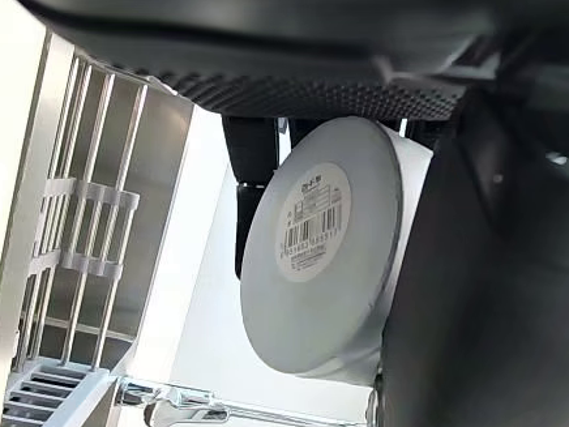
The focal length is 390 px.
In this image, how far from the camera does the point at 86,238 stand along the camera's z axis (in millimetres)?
451

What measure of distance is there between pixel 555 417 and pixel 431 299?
0.024 metres

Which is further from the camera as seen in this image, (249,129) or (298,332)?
(249,129)

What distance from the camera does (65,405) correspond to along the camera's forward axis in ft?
1.325

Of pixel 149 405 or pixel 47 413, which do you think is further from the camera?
pixel 149 405

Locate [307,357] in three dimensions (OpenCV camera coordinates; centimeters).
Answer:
(0.5, 3.0, 8.0)

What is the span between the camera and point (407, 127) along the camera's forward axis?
120 millimetres

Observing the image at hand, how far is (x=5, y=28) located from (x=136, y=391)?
1.680ft

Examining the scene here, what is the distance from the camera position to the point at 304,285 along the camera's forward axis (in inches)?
3.46

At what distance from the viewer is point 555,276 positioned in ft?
0.132

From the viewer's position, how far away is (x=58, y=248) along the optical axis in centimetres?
44.1

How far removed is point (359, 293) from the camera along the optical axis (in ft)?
0.237

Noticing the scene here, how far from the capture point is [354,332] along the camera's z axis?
0.071m

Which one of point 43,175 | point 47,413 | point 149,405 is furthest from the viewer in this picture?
point 149,405

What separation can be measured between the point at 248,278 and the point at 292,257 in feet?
0.066

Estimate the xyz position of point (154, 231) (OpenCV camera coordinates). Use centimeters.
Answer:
(-17.8, 2.7, 57.7)

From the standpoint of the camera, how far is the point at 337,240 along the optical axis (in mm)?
83

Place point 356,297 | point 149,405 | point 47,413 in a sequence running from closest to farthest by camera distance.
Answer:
point 356,297, point 47,413, point 149,405

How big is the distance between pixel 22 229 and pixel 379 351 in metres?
0.227

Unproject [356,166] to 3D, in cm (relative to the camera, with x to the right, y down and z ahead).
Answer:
(1.6, -1.1, 8.6)

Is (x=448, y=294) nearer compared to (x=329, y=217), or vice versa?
(x=448, y=294)

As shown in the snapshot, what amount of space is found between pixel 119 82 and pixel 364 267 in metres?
0.433
